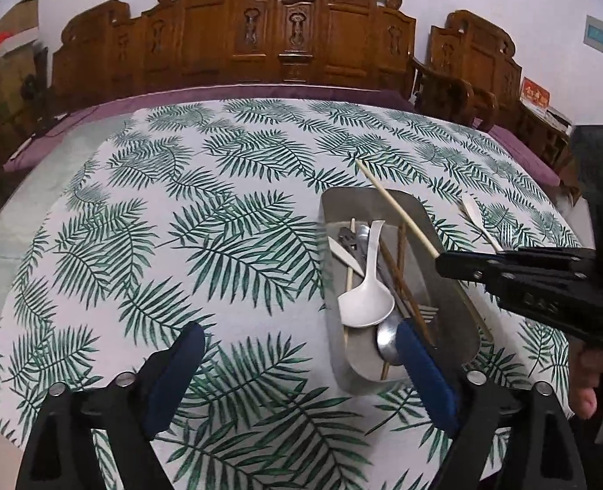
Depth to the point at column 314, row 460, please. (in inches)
6.3 in
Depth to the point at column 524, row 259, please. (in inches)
6.0 in
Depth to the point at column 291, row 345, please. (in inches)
9.0 in
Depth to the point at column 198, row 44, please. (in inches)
38.4 in
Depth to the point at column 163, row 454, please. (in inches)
5.8 in
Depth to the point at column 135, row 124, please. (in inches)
21.0 in
